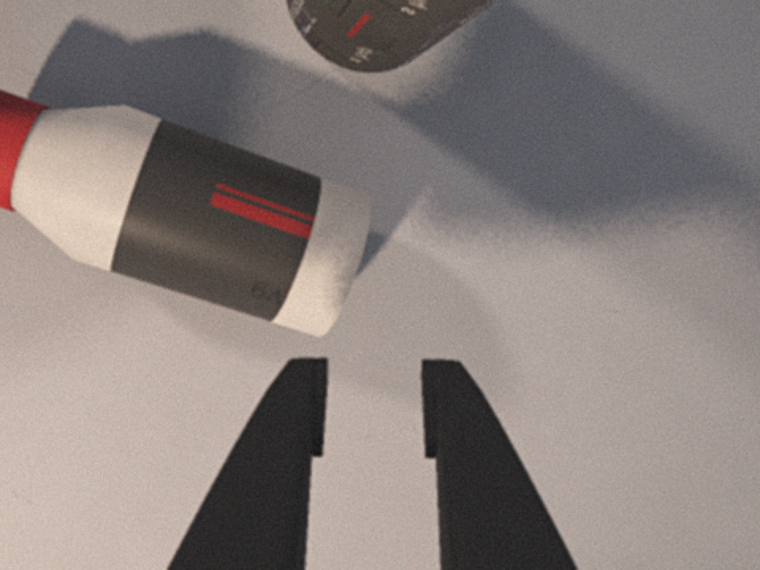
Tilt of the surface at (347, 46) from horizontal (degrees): 90
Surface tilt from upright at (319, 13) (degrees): 0
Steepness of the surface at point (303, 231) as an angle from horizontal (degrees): 13
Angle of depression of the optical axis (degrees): 75
